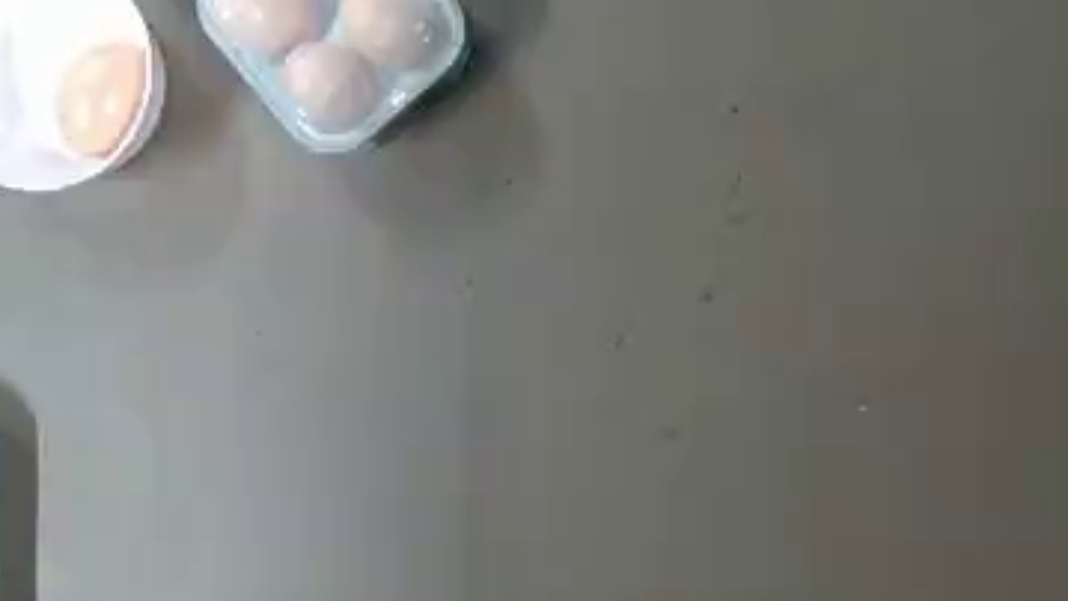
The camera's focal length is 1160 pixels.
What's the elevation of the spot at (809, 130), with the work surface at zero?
It's 0.0 centimetres up.
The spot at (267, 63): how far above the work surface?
Its height is 5.2 centimetres.
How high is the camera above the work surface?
The camera is at 61.3 centimetres.
